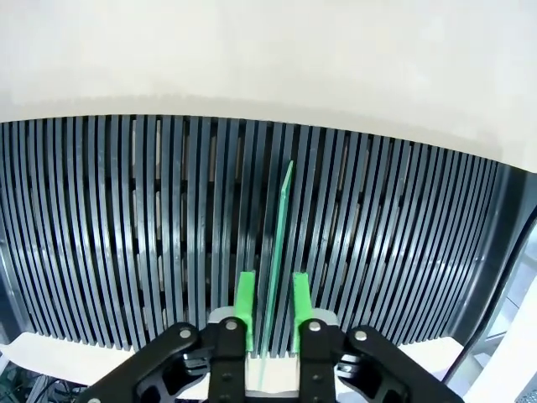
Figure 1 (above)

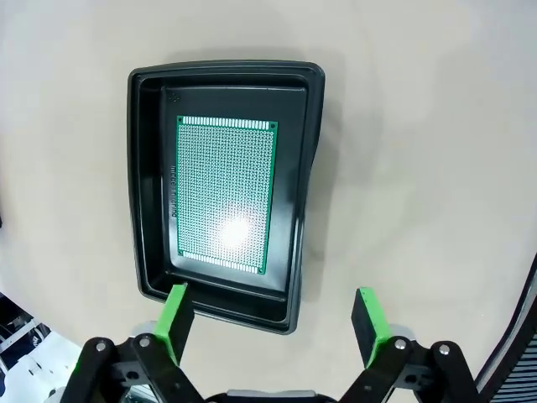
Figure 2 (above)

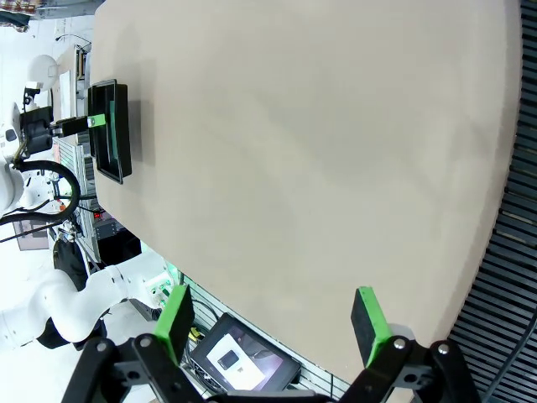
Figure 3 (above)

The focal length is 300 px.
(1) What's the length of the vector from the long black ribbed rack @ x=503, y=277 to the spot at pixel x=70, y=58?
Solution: 194.6 centimeters
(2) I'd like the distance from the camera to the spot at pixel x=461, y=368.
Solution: 7.1 centimeters
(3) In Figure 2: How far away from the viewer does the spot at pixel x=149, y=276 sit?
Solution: 24.2 centimeters
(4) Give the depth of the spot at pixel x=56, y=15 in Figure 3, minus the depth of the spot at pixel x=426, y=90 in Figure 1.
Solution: 134.8 centimeters
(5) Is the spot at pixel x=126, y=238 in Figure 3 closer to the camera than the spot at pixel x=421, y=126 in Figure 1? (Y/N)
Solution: N
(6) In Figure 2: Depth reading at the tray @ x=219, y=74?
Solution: 18.2 centimeters
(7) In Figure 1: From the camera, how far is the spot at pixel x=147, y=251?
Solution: 18.5 centimeters
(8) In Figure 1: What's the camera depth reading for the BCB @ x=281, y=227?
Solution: 18.4 centimeters
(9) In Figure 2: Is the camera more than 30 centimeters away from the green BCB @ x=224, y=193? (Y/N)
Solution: N
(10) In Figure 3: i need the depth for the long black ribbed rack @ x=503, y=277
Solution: 17.5 centimeters
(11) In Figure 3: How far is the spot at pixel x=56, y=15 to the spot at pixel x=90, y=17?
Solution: 104.6 centimeters
